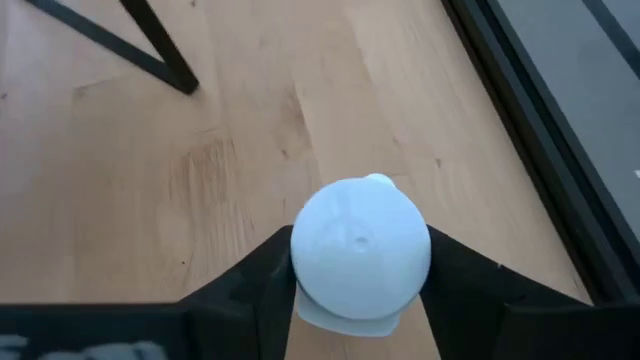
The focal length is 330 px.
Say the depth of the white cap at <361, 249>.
approximately 8.3 centimetres

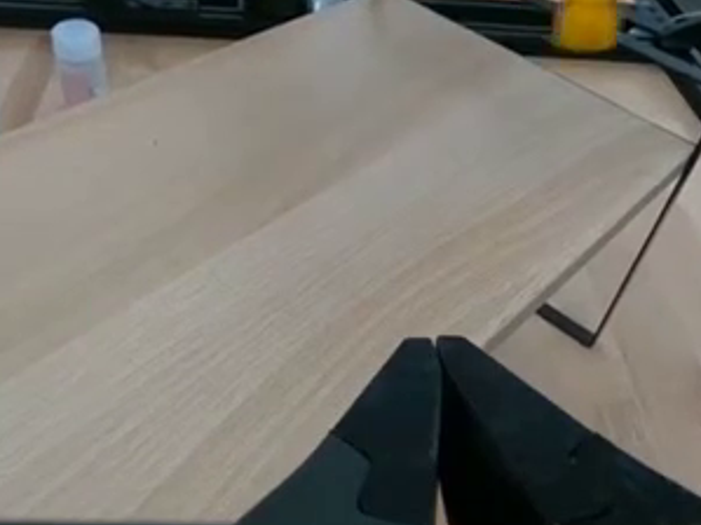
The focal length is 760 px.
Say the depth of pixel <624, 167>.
approximately 32.8 centimetres

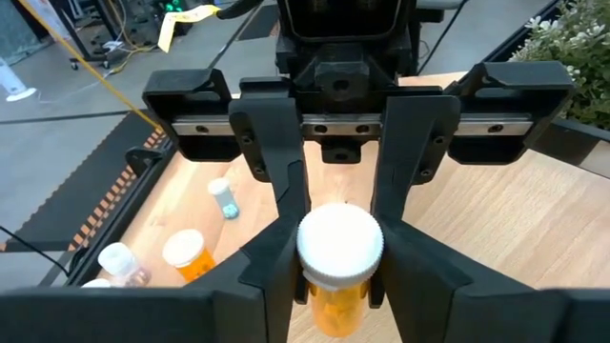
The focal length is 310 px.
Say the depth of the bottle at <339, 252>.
approximately 8.8 centimetres

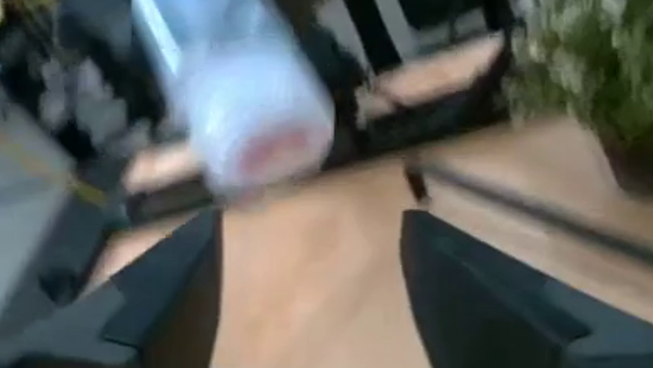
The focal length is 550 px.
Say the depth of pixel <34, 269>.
approximately 248.3 centimetres

